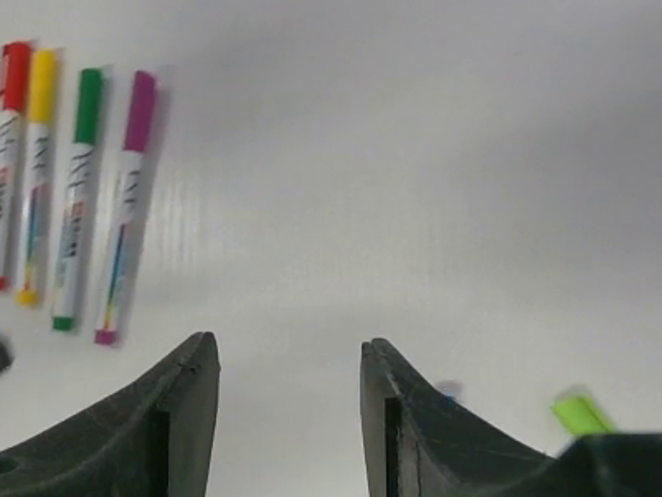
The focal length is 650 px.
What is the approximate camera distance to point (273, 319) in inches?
12.12

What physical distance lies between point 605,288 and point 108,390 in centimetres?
24.0

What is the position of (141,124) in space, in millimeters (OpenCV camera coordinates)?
(-98, -64, 334)

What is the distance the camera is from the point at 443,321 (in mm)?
288

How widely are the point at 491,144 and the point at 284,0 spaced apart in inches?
5.09

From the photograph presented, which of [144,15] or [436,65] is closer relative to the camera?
[436,65]

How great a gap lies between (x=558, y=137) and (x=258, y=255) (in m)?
0.147

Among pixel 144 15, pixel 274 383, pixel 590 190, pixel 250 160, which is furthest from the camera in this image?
pixel 144 15

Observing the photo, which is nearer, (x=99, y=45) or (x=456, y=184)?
(x=456, y=184)

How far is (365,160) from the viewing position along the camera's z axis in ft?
1.011

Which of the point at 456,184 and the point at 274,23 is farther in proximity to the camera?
the point at 274,23

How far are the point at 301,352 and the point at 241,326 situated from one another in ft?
0.107

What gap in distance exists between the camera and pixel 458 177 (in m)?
0.296

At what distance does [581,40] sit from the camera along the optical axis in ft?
0.957

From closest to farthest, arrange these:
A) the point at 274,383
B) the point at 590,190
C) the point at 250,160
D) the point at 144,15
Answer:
the point at 590,190, the point at 274,383, the point at 250,160, the point at 144,15

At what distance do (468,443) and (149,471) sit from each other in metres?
0.042

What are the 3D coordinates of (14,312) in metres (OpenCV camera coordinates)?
(-0.172, 0.035, 0.345)

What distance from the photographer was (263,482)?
29.7 centimetres

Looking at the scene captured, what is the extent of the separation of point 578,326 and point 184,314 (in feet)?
0.600

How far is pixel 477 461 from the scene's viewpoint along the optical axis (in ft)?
0.239

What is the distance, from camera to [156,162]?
33.7cm

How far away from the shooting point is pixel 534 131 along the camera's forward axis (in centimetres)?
29.1

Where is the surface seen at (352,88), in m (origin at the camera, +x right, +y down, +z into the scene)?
(0.010, -0.077, 0.316)
